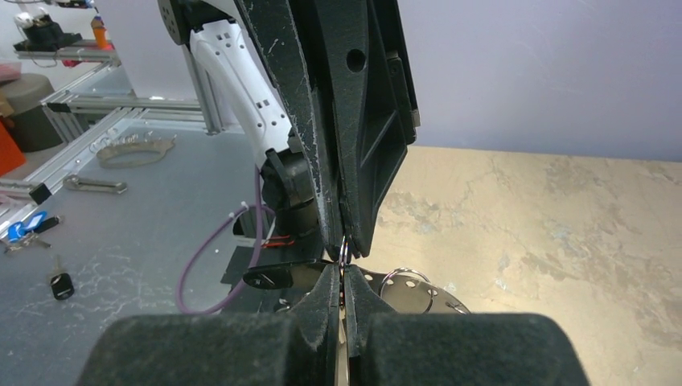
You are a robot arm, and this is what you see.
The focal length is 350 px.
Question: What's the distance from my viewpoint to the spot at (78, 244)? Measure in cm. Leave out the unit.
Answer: 53.3

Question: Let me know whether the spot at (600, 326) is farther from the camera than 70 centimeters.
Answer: No

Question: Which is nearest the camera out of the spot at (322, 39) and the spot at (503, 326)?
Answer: spot at (503, 326)

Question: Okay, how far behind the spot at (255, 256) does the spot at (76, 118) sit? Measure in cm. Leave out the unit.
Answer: 53.1

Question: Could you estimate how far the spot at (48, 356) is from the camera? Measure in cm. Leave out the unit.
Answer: 40.4

